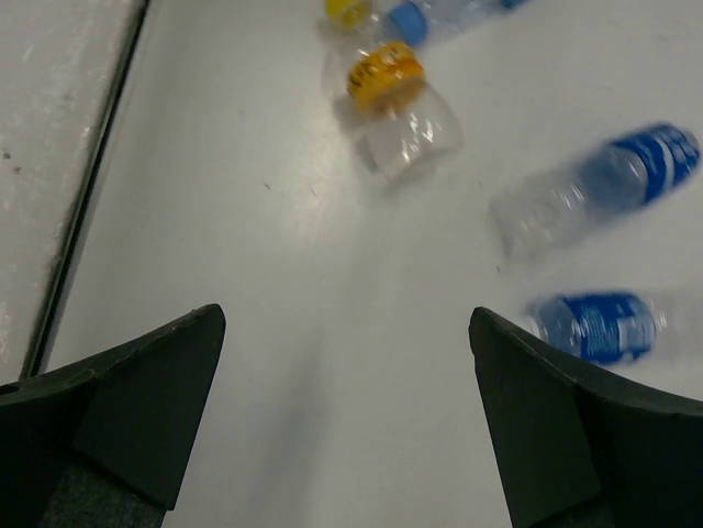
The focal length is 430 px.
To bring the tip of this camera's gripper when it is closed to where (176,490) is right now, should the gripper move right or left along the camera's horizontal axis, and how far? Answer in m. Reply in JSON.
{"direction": "left", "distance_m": 0.044}

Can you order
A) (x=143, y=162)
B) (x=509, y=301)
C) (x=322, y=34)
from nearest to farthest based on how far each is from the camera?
1. (x=143, y=162)
2. (x=322, y=34)
3. (x=509, y=301)

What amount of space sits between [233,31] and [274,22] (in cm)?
3.2

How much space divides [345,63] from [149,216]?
0.192 metres

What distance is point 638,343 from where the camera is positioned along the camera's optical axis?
0.335 m

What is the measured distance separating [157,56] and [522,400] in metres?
0.338

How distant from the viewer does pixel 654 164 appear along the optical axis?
340 millimetres

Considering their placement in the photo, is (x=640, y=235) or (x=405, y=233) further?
(x=640, y=235)

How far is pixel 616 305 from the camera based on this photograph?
1.105ft

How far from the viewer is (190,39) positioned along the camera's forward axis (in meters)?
0.319

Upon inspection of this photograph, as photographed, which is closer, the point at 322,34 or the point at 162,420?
the point at 162,420

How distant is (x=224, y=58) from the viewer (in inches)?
12.79

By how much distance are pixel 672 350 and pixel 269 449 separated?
1.287 ft

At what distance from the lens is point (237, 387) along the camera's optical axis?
32.4 cm

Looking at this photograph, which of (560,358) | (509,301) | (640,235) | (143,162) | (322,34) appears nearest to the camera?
(560,358)

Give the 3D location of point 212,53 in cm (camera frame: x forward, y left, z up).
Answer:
(32.3, 11.2, 15.6)

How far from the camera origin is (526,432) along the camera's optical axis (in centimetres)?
9.7

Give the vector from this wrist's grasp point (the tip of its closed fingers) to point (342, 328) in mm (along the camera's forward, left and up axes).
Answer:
(194, 9, -34)

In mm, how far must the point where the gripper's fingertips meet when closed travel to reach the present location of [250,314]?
195

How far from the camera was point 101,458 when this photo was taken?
82mm

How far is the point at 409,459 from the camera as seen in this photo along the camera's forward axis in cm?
35.5

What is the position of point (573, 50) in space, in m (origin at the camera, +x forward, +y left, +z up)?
(0.397, -0.198, 0.196)

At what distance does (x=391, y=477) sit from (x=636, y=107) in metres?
0.411

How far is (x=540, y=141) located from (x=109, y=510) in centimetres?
40.2

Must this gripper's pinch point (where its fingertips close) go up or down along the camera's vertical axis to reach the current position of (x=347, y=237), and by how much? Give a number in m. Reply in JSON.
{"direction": "up", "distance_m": 0.038}

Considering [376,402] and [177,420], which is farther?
[376,402]

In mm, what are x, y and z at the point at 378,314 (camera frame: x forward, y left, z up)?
(350, -14, -43)
